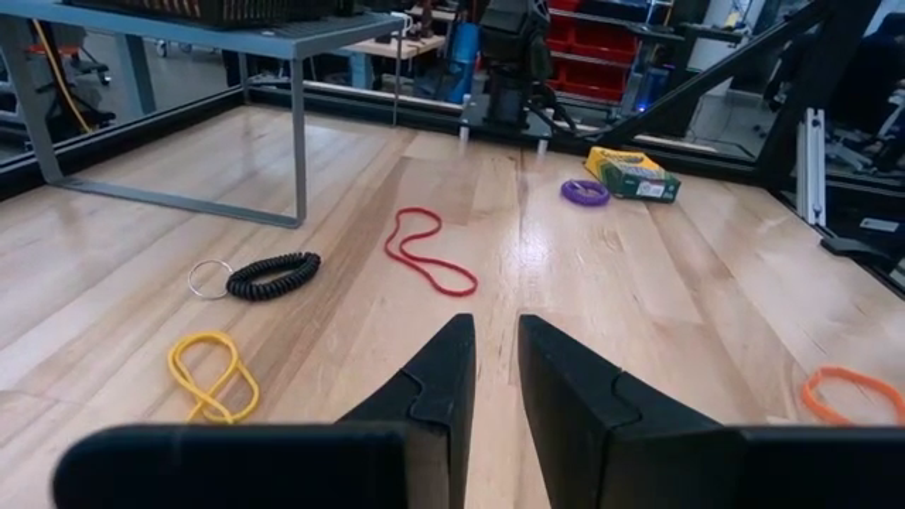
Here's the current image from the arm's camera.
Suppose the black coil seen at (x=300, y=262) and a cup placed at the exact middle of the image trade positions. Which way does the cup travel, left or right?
left
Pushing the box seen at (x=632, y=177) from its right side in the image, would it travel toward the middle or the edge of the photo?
the middle
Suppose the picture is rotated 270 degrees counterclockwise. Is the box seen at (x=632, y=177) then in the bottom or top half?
bottom
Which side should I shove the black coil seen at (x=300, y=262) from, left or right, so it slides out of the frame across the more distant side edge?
left
